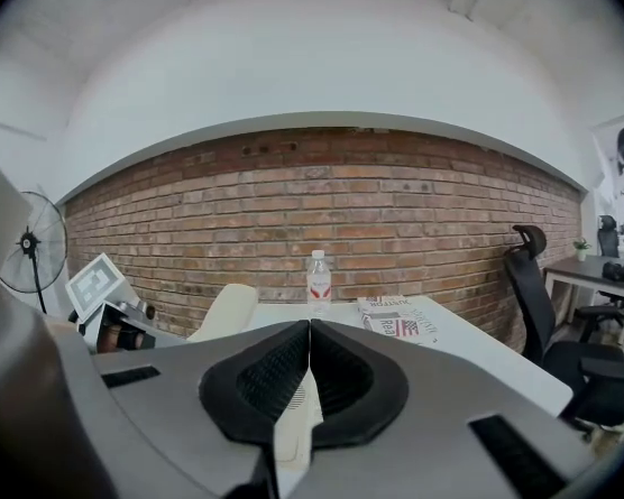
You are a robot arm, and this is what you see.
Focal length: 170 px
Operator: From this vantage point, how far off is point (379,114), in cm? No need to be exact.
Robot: I'd say 46 centimeters.
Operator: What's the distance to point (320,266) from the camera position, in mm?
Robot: 443 millimeters.
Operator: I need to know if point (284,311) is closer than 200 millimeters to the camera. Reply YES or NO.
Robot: NO
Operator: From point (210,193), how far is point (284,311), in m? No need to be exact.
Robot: The distance is about 0.57 meters.
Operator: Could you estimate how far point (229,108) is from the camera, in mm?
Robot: It's 456 millimeters away.
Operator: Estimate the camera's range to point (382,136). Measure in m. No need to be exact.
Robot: Roughly 0.59 meters.
